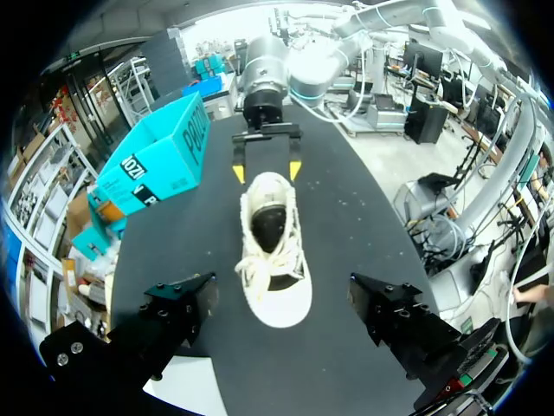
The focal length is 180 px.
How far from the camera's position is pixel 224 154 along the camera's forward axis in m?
0.492

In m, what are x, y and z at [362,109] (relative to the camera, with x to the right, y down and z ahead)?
(1.026, -1.326, 1.916)

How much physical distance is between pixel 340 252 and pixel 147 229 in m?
0.441

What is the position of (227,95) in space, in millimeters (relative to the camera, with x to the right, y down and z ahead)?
(-411, -877, 1123)

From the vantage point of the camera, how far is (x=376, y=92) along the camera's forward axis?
5.308 ft

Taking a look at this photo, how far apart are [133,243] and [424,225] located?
50.19 inches

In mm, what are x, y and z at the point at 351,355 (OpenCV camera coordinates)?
(102, 208, 193)

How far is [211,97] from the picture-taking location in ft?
3.627

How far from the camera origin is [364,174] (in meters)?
0.392

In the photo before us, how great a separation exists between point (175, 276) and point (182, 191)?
0.222m

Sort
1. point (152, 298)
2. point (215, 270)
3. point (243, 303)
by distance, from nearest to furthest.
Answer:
point (152, 298) → point (243, 303) → point (215, 270)

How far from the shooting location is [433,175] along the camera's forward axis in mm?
753

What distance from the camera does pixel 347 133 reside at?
5.674 feet

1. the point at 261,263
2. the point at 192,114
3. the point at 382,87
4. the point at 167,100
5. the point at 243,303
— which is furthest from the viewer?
the point at 382,87

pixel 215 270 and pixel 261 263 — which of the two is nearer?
pixel 261 263

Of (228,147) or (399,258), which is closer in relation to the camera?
(399,258)

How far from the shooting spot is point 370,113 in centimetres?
161.4

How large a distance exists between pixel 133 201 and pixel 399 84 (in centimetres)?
431.8

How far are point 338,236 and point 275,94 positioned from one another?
0.898 ft

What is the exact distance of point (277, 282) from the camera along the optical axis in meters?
0.218

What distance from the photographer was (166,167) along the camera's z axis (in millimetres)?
351

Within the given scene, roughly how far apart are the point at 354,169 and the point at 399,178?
1274 mm

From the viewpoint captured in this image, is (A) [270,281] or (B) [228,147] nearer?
(A) [270,281]
